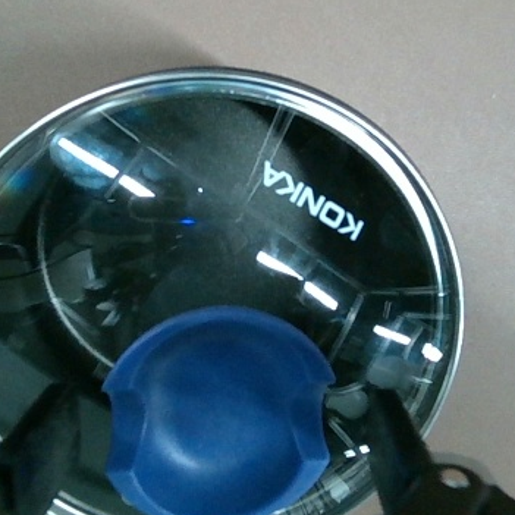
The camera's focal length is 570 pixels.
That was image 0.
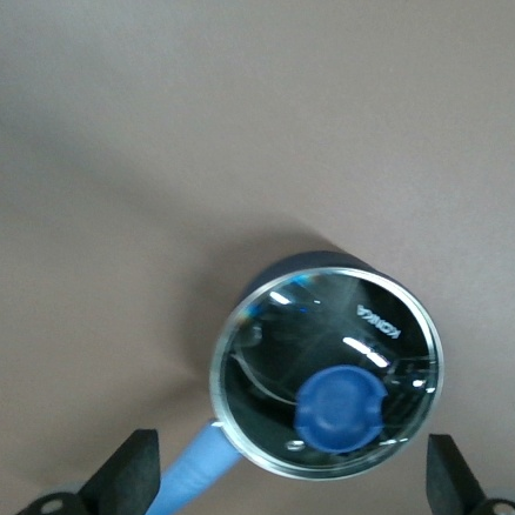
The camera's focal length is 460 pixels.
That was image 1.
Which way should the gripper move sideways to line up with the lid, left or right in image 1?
right
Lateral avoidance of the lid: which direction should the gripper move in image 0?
right
